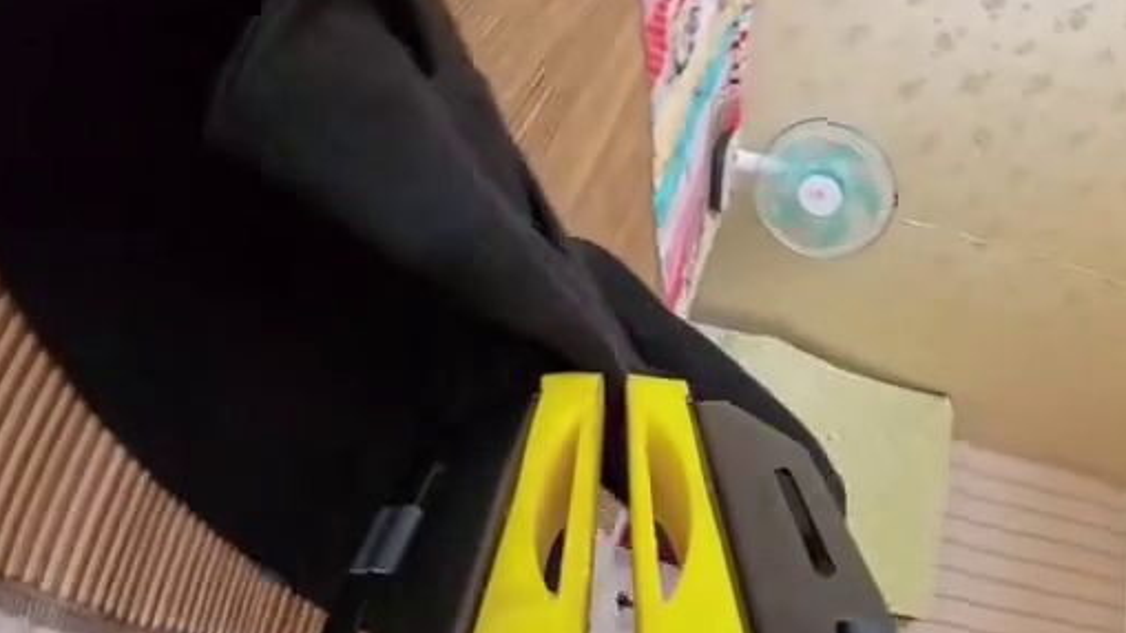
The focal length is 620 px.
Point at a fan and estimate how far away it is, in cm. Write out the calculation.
Position in the image: (826, 189)
Endpoints: (792, 127), (841, 256)
Apparent size = sqrt((841 - 792)^2 + (256 - 127)^2) = 138 px
Real size ≈ 35.0 cm
Distance from the camera = focal length * real size / apparent size = 620 * 35.0 / 138 = 157.2 cm
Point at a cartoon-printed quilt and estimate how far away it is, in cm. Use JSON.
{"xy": [706, 5], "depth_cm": 102.5}
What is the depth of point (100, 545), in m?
0.19
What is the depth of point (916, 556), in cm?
227.0
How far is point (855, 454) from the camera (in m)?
2.42
